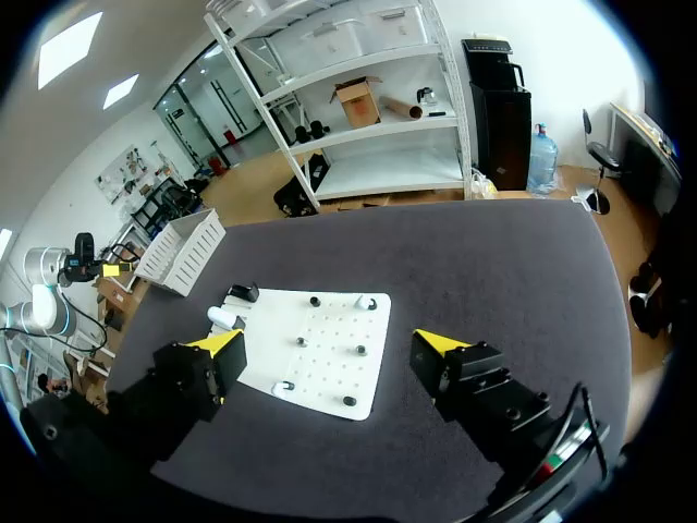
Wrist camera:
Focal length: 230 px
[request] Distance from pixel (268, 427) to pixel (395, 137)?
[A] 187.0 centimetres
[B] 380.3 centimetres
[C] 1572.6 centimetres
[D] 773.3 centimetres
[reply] [A]
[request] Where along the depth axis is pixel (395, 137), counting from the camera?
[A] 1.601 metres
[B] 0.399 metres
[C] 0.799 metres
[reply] [A]
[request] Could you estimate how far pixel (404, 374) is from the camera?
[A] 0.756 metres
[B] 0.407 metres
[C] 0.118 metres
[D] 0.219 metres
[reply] [D]
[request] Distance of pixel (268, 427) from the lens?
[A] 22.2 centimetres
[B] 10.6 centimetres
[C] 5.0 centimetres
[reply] [A]
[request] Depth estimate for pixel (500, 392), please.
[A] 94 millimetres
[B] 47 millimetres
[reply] [B]
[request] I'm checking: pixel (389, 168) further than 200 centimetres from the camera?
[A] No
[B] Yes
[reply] [A]
